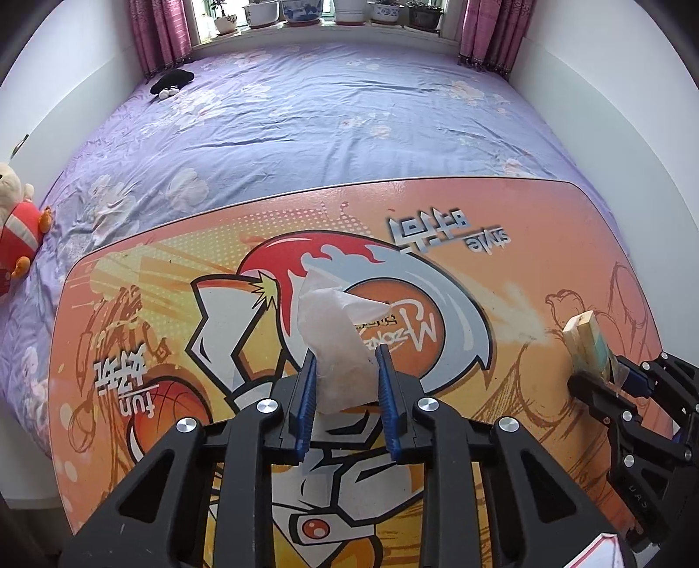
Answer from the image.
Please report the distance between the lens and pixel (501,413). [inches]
4 in

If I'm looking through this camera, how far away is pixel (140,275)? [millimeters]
149 mm

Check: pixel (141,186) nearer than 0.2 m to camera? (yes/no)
no

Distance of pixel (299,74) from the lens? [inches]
32 in

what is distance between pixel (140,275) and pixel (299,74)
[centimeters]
107 cm

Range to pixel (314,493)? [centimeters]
10 cm

